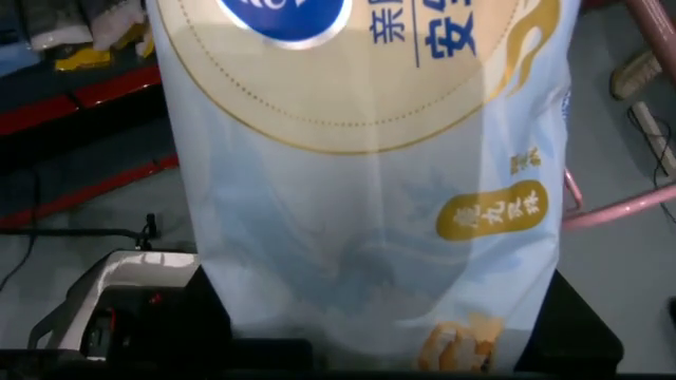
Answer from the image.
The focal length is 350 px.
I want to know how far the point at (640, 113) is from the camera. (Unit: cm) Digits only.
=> 139.4
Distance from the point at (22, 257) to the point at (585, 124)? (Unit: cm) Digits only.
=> 205.7
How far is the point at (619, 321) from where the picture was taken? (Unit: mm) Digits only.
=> 1324
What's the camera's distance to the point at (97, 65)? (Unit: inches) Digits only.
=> 27.5
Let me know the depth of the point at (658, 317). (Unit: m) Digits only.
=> 1.354
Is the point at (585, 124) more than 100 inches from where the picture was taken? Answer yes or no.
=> no
